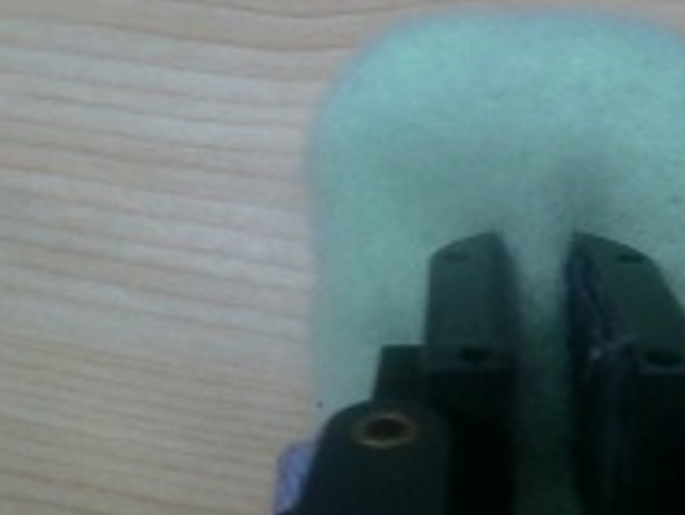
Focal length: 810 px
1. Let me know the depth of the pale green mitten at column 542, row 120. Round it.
4 inches.
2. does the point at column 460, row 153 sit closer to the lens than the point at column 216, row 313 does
yes
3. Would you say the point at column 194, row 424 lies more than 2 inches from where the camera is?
yes
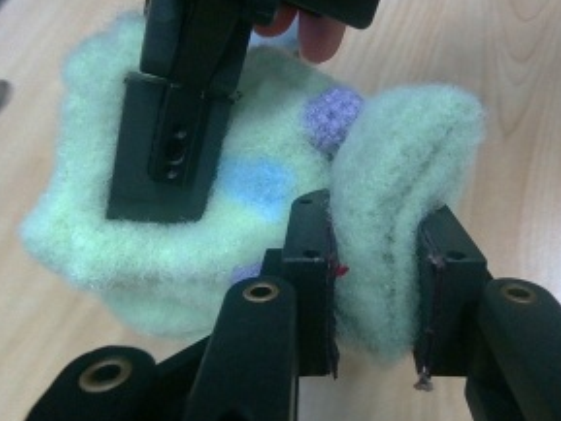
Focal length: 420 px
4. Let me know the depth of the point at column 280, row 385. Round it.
2 inches.
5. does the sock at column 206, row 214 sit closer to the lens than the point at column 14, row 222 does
yes
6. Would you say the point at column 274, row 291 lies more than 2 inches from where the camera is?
yes
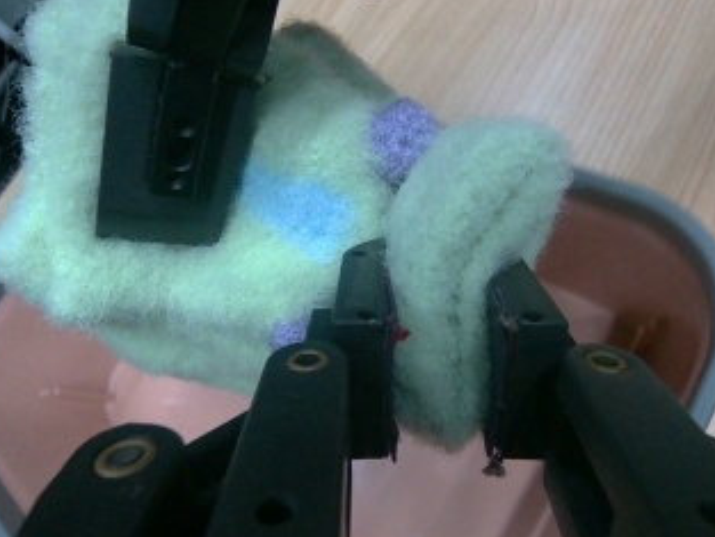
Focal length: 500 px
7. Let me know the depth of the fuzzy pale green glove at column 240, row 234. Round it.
4 inches.
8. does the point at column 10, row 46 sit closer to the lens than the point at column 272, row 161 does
no
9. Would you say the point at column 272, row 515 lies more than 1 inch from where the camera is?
yes
